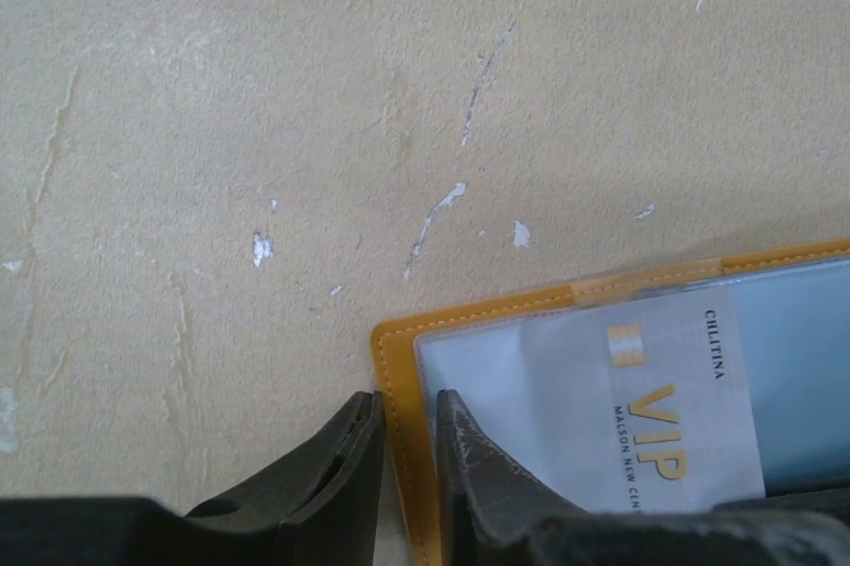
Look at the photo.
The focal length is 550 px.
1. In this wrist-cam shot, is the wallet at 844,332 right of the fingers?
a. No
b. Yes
b
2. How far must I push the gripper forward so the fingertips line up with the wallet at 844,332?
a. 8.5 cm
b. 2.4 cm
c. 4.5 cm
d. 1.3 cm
d
